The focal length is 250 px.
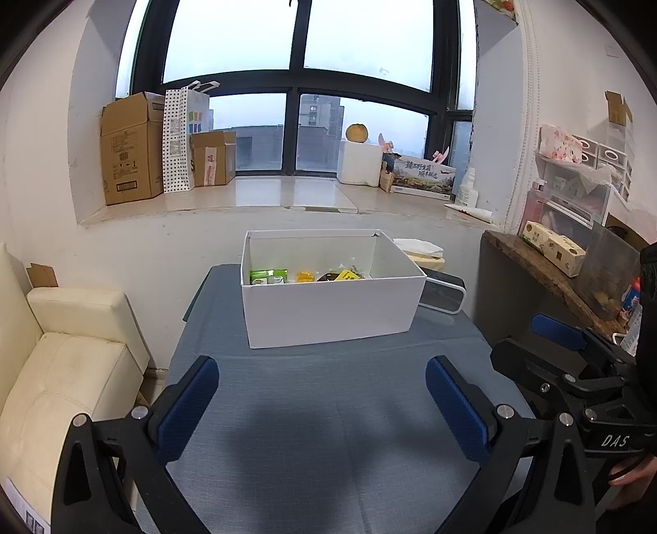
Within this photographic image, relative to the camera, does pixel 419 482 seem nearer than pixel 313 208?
Yes

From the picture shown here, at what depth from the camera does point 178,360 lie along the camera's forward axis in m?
0.336

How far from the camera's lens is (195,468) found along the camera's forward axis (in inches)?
8.04

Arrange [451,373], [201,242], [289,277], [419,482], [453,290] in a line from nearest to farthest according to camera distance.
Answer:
[451,373]
[419,482]
[453,290]
[289,277]
[201,242]

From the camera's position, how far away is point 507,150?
629 millimetres

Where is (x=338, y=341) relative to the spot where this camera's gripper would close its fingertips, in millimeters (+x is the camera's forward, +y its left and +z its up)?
(282, -25, -60)

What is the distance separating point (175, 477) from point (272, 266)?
0.437m

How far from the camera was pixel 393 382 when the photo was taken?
34.5cm

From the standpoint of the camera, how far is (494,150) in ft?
2.252

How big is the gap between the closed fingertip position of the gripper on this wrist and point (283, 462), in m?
0.202

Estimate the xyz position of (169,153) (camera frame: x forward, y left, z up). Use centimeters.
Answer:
(68.0, 54.4, 45.9)

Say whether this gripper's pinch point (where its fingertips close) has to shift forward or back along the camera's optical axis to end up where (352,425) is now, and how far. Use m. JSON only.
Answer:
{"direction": "forward", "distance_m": 0.154}

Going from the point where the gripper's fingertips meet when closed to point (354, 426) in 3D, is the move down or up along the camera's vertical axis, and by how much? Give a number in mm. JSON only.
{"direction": "down", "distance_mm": 145}

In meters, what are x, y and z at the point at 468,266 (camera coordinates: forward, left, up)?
(0.795, -0.517, 0.064)

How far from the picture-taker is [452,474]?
0.706ft

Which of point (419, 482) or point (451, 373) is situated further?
point (419, 482)

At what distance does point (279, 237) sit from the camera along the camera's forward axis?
0.503 meters

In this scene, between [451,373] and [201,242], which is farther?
[201,242]

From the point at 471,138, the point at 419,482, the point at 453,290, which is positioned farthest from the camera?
the point at 471,138

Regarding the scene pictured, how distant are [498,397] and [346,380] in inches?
10.27

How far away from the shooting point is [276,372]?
34.7cm

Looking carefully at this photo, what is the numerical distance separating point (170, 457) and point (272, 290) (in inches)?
10.77

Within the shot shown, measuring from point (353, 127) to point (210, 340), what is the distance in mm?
938

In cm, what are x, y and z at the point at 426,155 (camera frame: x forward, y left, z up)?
(110.2, -52.4, 65.9)

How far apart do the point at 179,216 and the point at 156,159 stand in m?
0.334

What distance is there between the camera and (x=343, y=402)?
1.031ft

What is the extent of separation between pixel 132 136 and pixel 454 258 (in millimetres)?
1172
